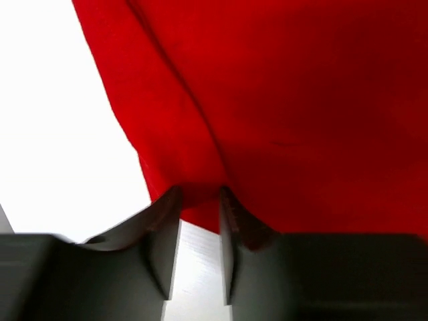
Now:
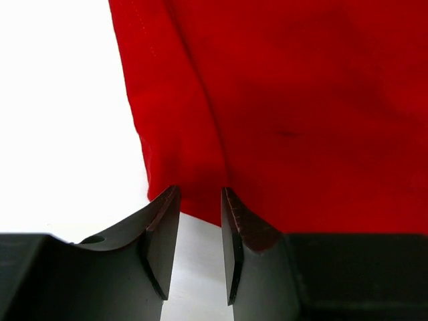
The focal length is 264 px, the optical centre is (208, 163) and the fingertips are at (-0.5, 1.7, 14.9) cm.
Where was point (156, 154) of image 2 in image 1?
[152, 163]
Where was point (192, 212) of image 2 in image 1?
[193, 220]
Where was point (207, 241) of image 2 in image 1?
[207, 246]
